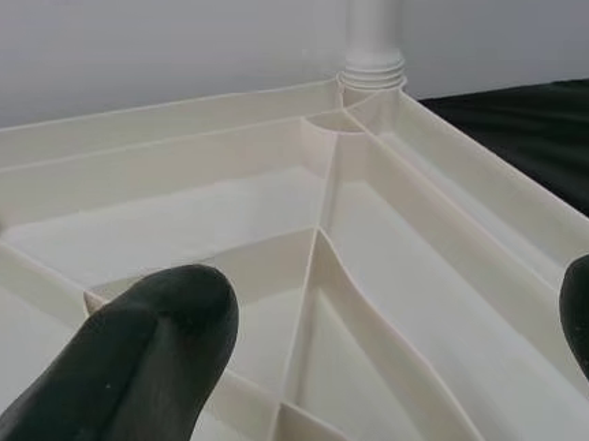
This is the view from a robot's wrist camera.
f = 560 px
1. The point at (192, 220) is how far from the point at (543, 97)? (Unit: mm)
334 mm
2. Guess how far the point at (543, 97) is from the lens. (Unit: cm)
46.5 cm
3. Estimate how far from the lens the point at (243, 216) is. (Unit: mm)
298 mm
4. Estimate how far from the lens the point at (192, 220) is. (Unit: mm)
296 mm
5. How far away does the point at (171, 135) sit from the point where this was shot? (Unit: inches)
12.8 in
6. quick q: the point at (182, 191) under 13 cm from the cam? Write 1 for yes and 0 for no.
0
